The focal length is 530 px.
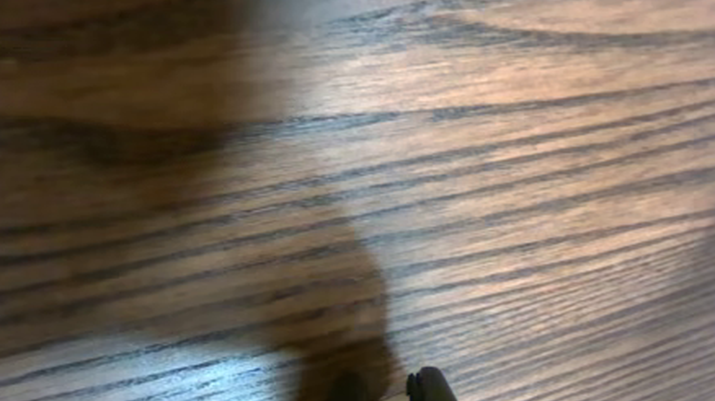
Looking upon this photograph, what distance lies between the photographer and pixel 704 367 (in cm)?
14.9

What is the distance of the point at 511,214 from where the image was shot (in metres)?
0.10

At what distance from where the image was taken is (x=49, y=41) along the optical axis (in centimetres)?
6.7

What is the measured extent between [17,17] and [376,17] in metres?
0.05

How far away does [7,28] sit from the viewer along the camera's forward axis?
6.5cm

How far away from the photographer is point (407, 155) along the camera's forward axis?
0.295 feet

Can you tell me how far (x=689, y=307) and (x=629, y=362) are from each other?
0.071ft

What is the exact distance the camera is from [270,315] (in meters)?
0.09

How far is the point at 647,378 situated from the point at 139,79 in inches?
5.71

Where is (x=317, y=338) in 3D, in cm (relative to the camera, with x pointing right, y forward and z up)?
(-0.7, 9.9, -2.6)

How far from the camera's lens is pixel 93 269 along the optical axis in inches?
3.18

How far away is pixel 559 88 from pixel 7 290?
9.4 centimetres

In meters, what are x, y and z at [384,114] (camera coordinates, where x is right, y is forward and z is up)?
(0.004, 0.085, 0.014)

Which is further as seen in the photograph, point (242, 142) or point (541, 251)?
point (541, 251)

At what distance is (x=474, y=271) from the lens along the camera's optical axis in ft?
0.34

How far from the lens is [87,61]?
0.07 m

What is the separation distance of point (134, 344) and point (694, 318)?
0.449ft

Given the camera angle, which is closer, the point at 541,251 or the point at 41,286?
the point at 41,286

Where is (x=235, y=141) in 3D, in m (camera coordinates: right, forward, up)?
(-0.018, 0.080, 0.009)

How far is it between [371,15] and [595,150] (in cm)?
5.4
